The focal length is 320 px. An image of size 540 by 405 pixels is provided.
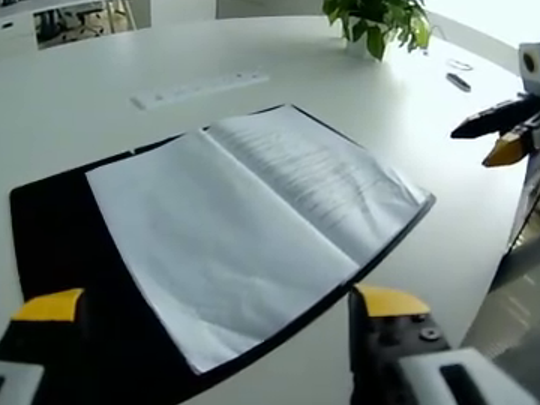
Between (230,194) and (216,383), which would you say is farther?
(230,194)

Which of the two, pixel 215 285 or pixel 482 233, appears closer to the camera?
pixel 215 285

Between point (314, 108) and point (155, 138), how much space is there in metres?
0.298

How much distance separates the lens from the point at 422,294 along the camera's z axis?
299 mm

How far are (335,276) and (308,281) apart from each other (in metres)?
0.028

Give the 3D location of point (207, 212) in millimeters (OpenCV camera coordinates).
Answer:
(-67, 11, 341)

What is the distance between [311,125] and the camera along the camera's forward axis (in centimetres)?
51.1

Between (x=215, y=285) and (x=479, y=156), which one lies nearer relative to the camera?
(x=215, y=285)

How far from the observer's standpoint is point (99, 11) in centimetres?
304.7

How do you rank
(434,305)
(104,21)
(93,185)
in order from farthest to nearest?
(104,21) > (93,185) > (434,305)

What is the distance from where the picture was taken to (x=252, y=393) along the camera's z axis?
0.215m

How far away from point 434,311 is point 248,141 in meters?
0.323

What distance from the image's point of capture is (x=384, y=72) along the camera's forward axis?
31.88 inches

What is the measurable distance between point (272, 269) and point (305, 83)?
495mm

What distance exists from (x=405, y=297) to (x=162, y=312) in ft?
0.700

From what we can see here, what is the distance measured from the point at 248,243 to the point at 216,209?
58mm

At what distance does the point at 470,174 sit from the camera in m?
0.476

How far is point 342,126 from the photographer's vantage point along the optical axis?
532mm

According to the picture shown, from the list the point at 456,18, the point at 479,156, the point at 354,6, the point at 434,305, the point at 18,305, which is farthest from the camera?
the point at 456,18

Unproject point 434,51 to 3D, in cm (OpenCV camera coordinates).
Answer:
(78.8, -63.9, 119.7)

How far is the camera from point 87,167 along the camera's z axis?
0.371 m

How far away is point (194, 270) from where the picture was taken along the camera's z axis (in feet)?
0.941

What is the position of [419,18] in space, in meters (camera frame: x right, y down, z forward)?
(0.484, -0.525, 0.773)
